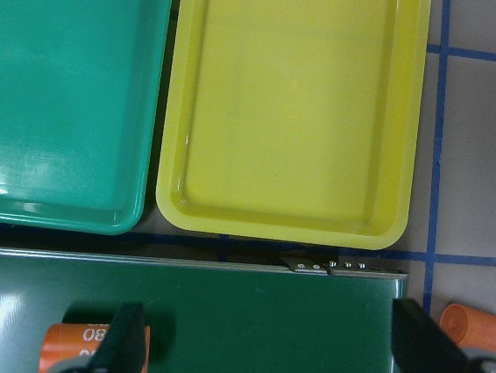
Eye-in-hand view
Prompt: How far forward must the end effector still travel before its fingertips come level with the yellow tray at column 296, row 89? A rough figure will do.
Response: The axial distance from the jaws to the yellow tray is 0.30 m.

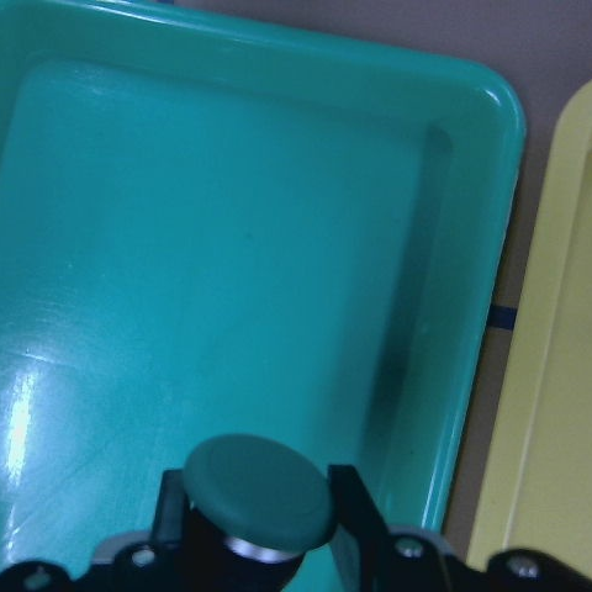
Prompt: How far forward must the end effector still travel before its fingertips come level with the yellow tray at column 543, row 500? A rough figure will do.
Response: The axial distance from the jaws to the yellow tray is 0.09 m.

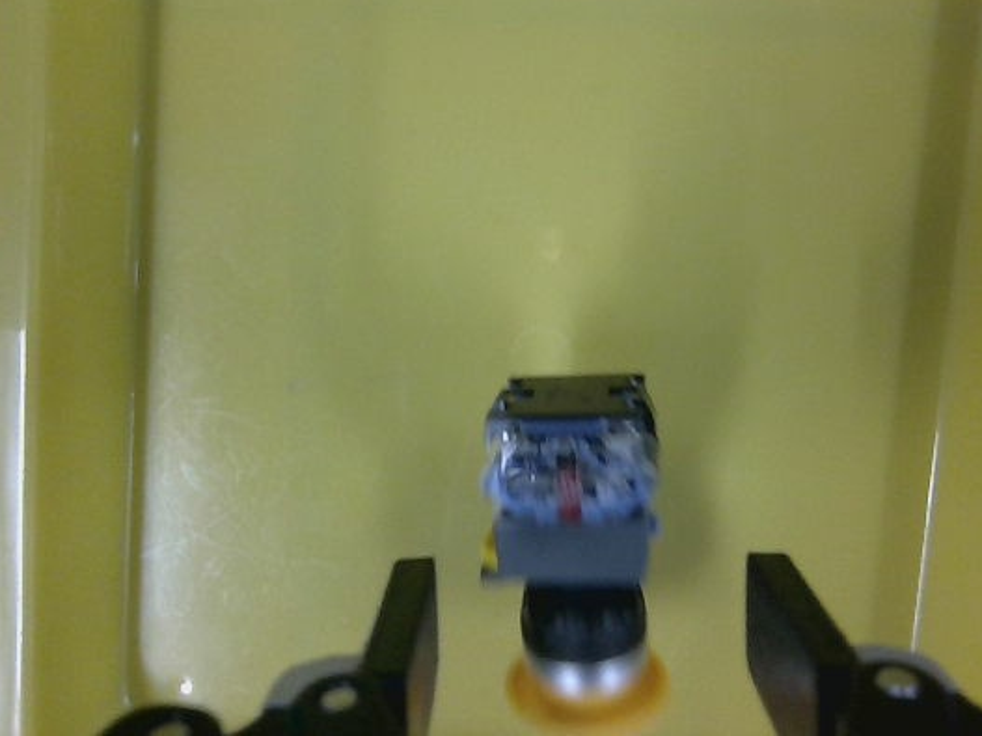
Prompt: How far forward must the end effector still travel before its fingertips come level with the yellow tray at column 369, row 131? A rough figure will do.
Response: The axial distance from the jaws to the yellow tray is 0.08 m.

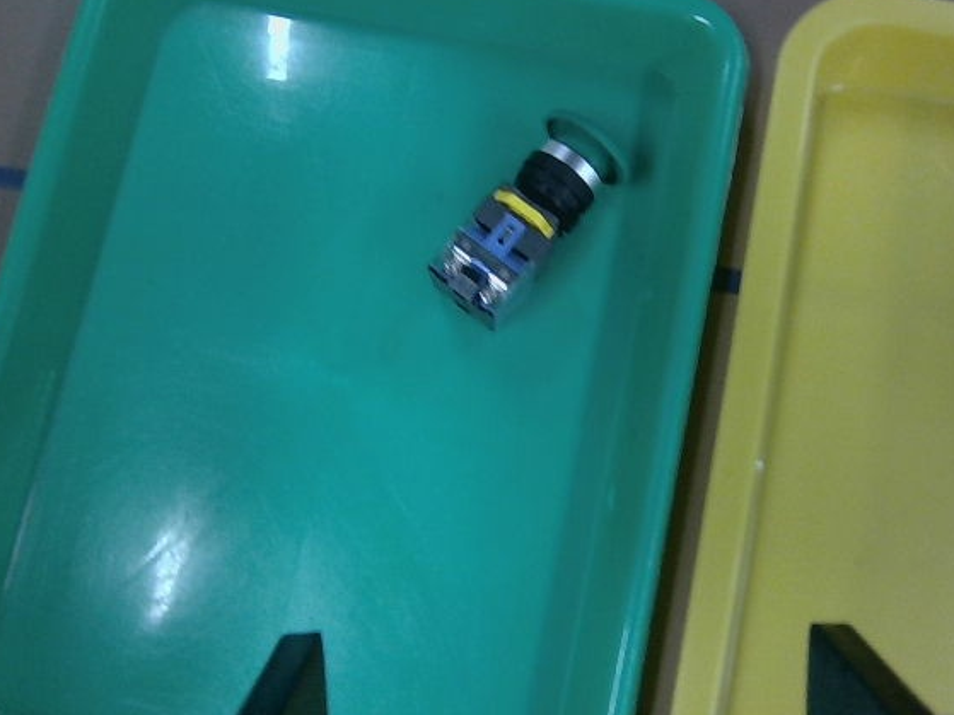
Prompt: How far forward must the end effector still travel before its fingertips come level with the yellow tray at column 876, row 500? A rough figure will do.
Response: The axial distance from the jaws to the yellow tray is 0.13 m.

